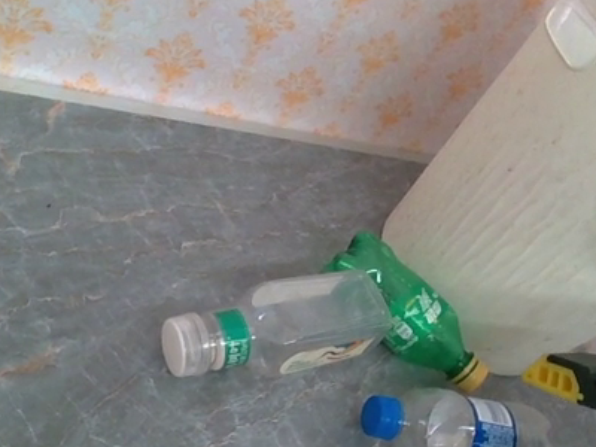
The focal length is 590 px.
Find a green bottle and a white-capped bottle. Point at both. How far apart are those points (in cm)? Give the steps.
Green bottle: at (406, 316), depth ≈ 47.4 cm
White-capped bottle: at (273, 331), depth ≈ 39.7 cm
Difference across the image ≈ 10.4 cm
Depth difference = 47.4 - 39.7 = 7.7 cm
Straight-line distance = sqrt(difference across the image^2 + depth difference^2) = sqrt(10.4^2 + 7.7^2) = 12.9 cm
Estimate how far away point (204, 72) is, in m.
0.575
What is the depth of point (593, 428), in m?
0.594
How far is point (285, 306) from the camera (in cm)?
40.9
